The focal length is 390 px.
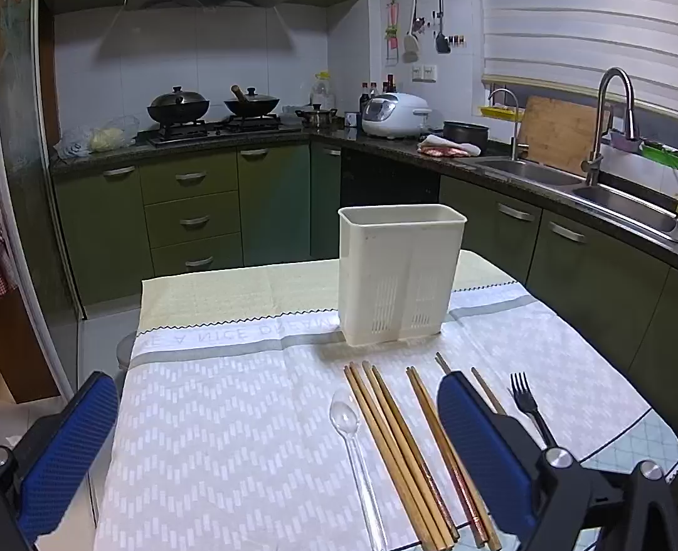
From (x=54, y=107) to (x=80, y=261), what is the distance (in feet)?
2.858

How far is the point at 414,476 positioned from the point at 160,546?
0.219 metres

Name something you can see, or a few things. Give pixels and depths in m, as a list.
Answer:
- white plastic utensil holder [400, 275]: 0.437 m
- white cloth [231, 460]: 0.309 m

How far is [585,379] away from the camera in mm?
414

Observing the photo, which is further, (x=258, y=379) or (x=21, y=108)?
(x=21, y=108)

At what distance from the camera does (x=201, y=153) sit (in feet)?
5.389

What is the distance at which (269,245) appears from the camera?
206.9 centimetres

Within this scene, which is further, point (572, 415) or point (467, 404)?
point (572, 415)

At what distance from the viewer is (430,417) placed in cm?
36.8

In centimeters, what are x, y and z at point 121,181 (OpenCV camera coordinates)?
(-95.2, -42.5, 148.2)

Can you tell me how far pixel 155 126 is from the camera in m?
1.849

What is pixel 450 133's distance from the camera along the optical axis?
1.474 meters

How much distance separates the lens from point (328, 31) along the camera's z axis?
7.392ft

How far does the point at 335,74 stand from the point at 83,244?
1862mm

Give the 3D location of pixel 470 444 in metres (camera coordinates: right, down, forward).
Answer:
(0.036, 0.044, 0.091)

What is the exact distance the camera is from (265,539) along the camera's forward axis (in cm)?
24.3

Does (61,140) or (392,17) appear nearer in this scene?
(61,140)

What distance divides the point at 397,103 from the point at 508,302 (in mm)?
1313
